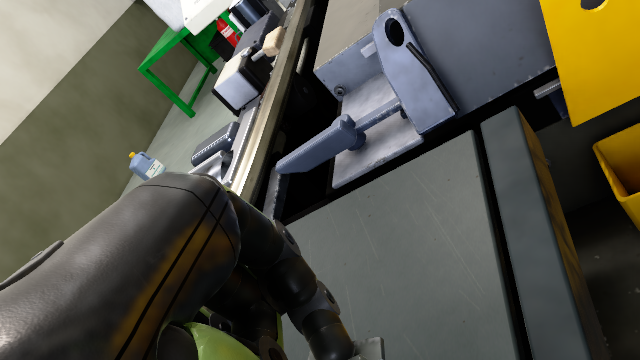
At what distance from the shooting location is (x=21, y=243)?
3.587m

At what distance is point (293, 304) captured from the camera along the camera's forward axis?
0.178 metres

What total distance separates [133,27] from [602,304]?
19.384ft

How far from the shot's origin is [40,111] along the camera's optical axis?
417.5cm

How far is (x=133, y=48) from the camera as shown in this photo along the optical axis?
17.723 ft

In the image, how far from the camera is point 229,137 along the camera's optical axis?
54.2 cm

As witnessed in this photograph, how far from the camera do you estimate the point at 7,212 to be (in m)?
3.605

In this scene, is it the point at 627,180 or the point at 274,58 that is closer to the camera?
the point at 627,180

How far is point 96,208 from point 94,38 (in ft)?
6.030

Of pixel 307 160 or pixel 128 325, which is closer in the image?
pixel 128 325

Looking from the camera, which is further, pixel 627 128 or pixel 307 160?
pixel 307 160

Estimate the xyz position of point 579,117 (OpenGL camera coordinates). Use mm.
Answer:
(155, 37, -312)

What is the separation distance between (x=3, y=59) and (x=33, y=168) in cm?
96.2

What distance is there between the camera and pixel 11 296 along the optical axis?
8.4cm

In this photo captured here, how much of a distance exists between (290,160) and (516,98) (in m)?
0.164

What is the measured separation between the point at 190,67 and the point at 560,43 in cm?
611.8

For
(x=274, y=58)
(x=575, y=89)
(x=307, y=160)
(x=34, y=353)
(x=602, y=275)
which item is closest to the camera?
(x=34, y=353)

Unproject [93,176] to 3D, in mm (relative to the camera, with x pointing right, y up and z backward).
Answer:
(-1862, 29, -4304)

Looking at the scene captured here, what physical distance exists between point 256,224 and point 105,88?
515.2 centimetres

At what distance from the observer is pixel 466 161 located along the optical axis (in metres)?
0.287

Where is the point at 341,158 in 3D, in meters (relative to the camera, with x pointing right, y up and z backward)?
(0.016, 0.016, -0.399)

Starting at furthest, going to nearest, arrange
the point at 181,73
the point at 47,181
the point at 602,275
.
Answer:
the point at 181,73
the point at 47,181
the point at 602,275

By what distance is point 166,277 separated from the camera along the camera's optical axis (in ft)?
0.331
